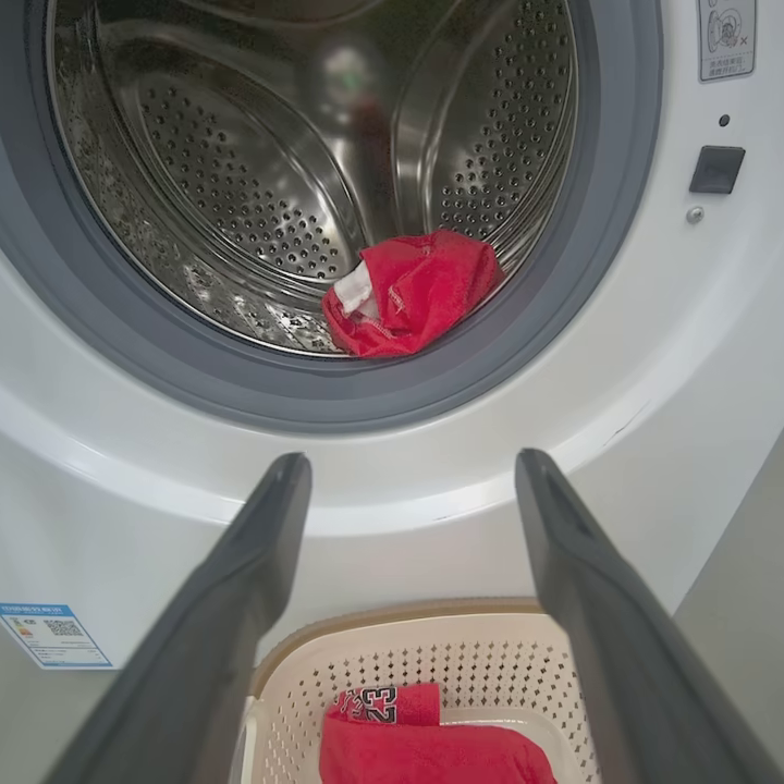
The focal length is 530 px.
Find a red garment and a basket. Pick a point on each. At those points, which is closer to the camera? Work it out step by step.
Red garment: pixel (413, 291), depth ≈ 37.9 cm
Basket: pixel (413, 653), depth ≈ 44.8 cm
Compare the depths: 37.9 < 44.8
Closer: red garment
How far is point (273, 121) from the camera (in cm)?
57.2
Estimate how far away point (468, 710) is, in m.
0.476
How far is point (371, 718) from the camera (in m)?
0.451
